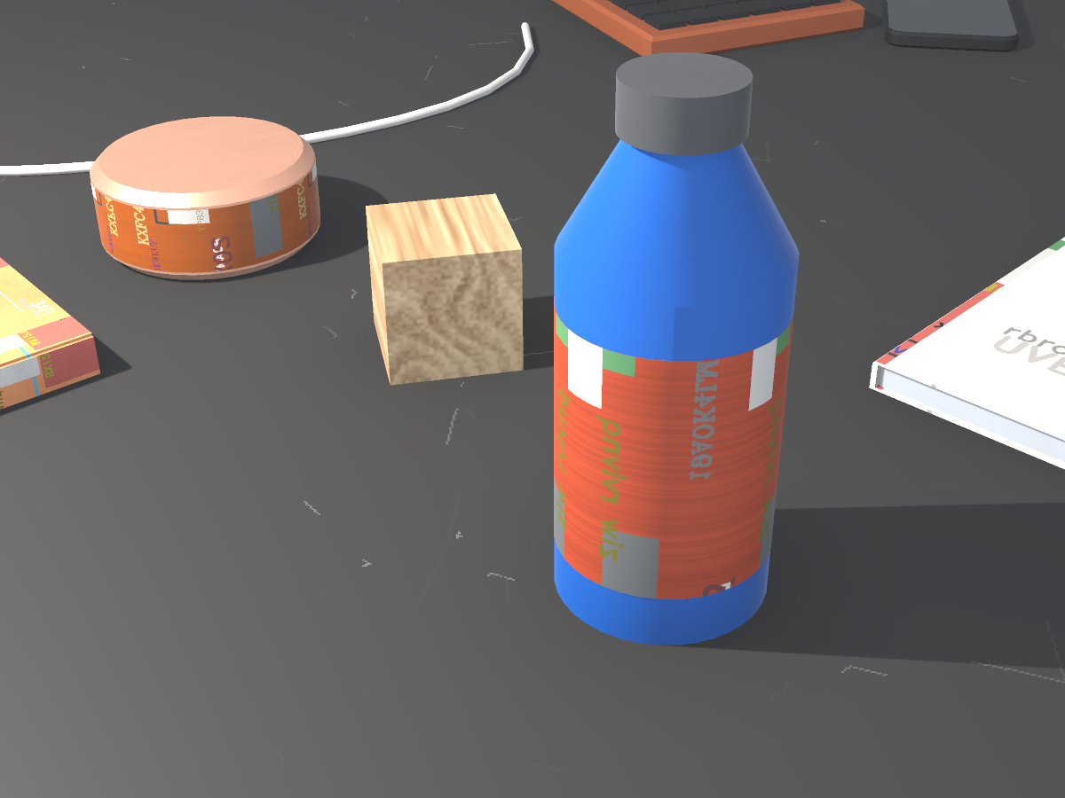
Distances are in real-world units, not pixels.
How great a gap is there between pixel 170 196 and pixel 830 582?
27.9cm

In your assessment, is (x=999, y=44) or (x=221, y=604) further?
(x=999, y=44)

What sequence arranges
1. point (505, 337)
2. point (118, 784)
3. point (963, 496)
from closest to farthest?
point (118, 784), point (963, 496), point (505, 337)

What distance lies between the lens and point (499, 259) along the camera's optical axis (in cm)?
46.7

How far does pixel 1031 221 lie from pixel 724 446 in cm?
30.0

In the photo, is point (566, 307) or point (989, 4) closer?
point (566, 307)

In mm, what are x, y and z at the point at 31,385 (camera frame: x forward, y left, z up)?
(475, 162, 4)

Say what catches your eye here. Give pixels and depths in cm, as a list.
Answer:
- can (206, 197): 53.0 cm
- bottle (671, 363): 32.9 cm

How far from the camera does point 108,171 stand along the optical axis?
0.55 m

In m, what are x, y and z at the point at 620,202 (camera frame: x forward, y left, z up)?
(0.326, -0.020, 0.044)

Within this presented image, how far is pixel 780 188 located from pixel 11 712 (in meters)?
0.39

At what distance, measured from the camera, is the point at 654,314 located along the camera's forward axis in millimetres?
323

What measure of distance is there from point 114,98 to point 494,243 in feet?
1.06

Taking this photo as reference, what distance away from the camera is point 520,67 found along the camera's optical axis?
0.74 metres

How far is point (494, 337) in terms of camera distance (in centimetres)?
48.1

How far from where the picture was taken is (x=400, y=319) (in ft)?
1.54

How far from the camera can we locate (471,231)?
1.568 feet

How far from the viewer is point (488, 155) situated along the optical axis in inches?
25.57
